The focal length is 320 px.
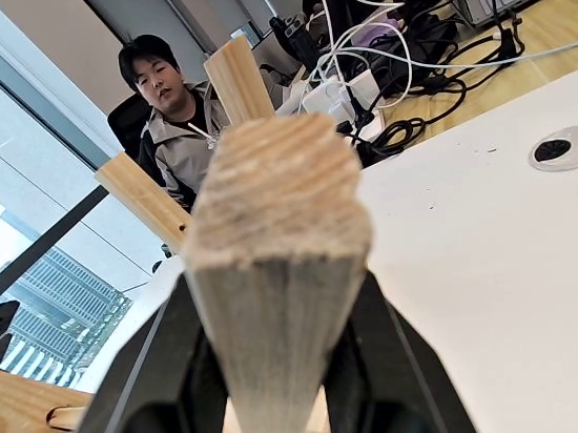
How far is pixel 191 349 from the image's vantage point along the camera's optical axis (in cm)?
6.0

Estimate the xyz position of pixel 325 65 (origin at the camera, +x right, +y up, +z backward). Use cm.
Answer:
(6.6, 27.8, -61.5)

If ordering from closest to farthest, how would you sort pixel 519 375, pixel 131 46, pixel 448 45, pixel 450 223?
pixel 519 375
pixel 450 223
pixel 448 45
pixel 131 46

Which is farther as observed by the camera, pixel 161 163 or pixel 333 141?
pixel 161 163

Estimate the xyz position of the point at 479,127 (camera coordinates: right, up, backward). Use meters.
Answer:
(0.225, 0.104, -0.395)

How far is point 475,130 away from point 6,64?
6.437 ft

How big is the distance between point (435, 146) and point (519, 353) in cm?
28.8

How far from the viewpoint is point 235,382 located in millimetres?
68

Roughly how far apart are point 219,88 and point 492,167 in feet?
0.921

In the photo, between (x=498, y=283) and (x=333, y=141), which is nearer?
(x=333, y=141)

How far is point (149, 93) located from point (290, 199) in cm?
118.3

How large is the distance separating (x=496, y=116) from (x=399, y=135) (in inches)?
5.13

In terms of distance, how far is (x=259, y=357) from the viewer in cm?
6.4

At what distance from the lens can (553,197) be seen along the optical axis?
0.869 feet

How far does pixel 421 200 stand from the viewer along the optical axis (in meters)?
0.354

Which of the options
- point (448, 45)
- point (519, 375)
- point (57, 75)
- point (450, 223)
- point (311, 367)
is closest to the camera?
point (311, 367)

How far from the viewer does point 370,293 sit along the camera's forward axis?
73mm

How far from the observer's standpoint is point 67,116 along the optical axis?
1565mm

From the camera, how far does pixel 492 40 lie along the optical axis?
0.571m

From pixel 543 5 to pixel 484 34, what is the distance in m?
0.089

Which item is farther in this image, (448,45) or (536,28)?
(448,45)

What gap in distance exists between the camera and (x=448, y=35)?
69.5 centimetres

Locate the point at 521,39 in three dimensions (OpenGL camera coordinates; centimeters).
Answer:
(35.6, 27.0, -51.9)
